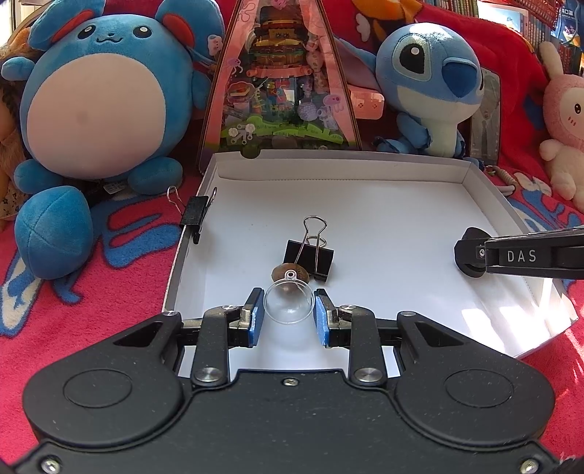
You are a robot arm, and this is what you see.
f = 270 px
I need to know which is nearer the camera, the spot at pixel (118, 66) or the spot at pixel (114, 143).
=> the spot at pixel (118, 66)
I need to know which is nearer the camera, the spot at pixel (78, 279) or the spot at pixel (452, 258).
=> the spot at pixel (78, 279)
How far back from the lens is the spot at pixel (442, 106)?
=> approximately 0.235 m
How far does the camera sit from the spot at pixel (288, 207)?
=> approximately 0.244 m
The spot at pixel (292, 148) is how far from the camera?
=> approximately 0.273 m
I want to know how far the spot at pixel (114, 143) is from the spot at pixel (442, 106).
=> approximately 0.326 m
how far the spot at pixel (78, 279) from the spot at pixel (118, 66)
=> approximately 0.182 m
